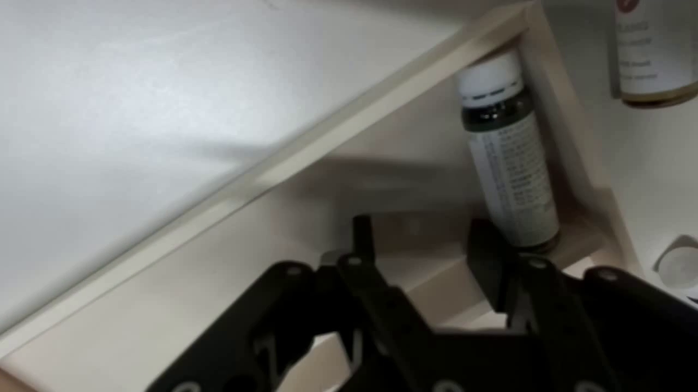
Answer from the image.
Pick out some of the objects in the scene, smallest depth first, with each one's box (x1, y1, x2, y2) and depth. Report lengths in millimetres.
white round cap: [457, 48, 524, 108]; 130 mm
amber bottle with white label: [614, 0, 698, 108]; 133 mm
small bottle with white cap: [458, 49, 559, 253]; 133 mm
white wooden tray: [0, 3, 639, 357]; 165 mm

